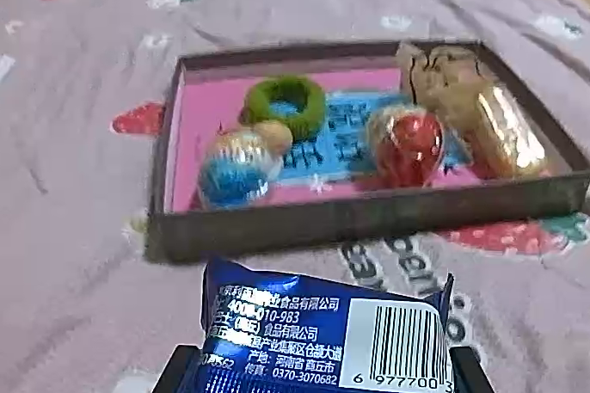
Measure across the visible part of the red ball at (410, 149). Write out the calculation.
Physical span ≈ 4.3 cm
Opposite edges: (382, 135), (440, 164)
Span in the image = √((440 − 382)² + (164 − 135)²) = 65 px
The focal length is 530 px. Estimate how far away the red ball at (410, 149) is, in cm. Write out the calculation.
Distance = focal length × physical span / span in the image = 530 × 4.3 / 65 = 35.1 cm
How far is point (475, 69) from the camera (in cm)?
43.8
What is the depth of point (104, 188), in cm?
36.5
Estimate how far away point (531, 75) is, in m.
0.504
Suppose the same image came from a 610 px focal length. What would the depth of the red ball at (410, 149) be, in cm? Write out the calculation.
Distance = focal length × physical span / span in the image = 610 × 4.3 / 65 = 40.4 cm
